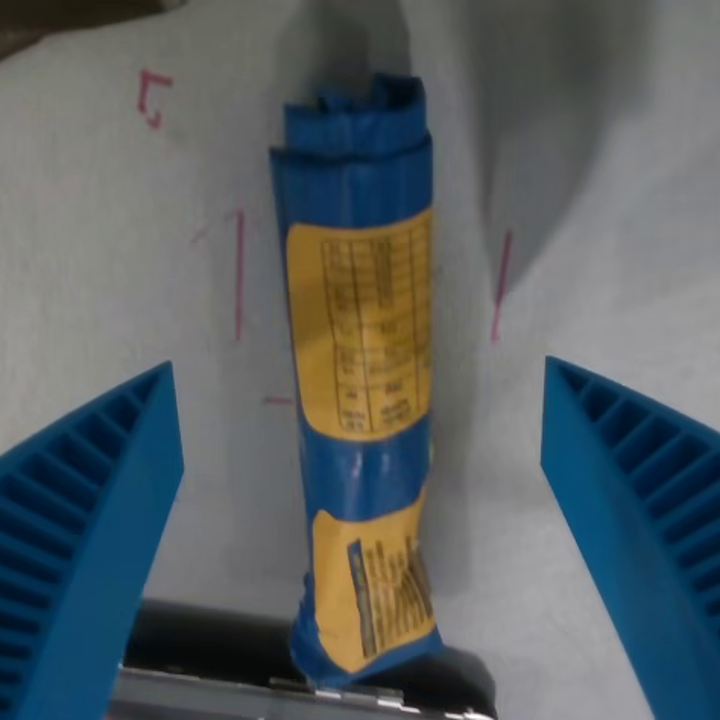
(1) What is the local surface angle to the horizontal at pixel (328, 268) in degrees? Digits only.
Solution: 31
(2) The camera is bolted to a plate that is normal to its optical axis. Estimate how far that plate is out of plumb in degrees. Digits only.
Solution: 66
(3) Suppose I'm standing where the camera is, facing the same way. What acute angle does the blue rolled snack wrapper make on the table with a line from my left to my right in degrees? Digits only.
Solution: 87
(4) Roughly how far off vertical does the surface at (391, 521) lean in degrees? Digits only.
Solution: 70
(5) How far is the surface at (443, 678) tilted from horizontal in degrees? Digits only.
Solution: 5
